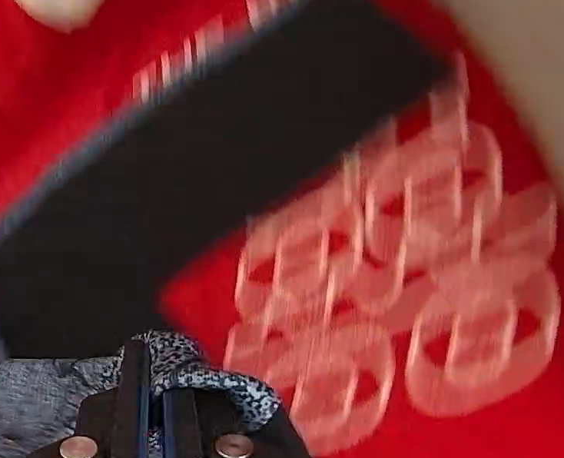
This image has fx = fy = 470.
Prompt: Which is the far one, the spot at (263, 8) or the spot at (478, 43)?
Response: The spot at (263, 8)

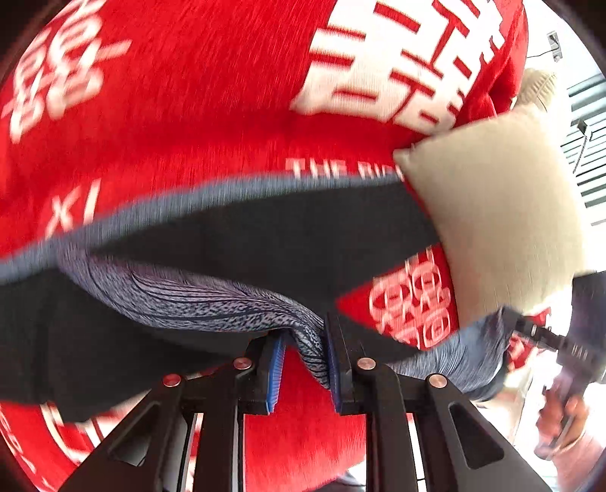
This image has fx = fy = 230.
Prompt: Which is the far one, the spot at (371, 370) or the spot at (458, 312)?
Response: The spot at (458, 312)

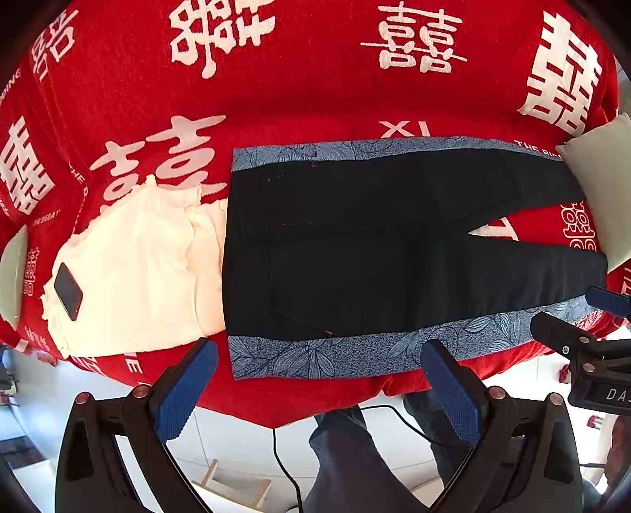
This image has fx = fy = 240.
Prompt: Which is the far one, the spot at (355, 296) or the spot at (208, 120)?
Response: The spot at (208, 120)

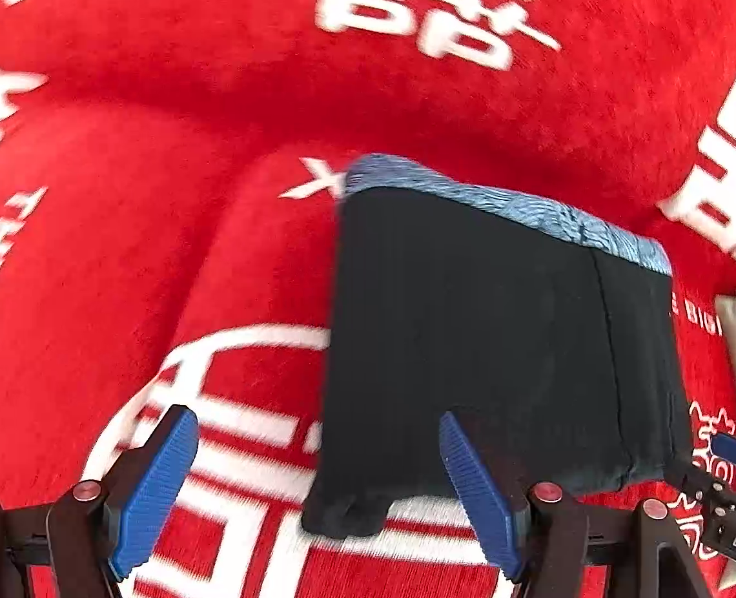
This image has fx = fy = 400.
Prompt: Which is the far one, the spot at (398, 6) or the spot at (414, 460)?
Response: The spot at (398, 6)

